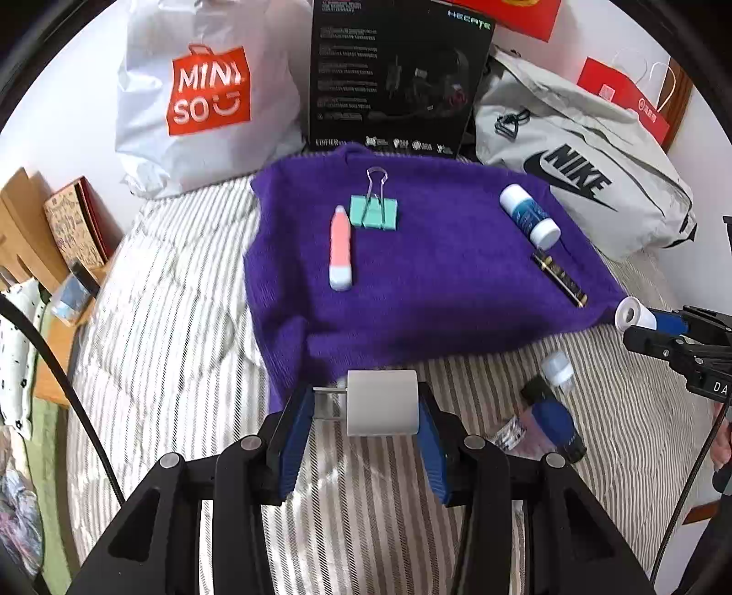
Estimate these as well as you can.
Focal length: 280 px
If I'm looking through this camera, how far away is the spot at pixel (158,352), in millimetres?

About 175 millimetres

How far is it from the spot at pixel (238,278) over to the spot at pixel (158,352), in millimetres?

About 91 millimetres

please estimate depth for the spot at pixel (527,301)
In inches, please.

About 8.7 inches

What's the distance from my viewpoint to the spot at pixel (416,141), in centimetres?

About 32.2 centimetres

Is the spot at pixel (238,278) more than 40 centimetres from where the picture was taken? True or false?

False

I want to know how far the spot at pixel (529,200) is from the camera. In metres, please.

About 0.250 metres

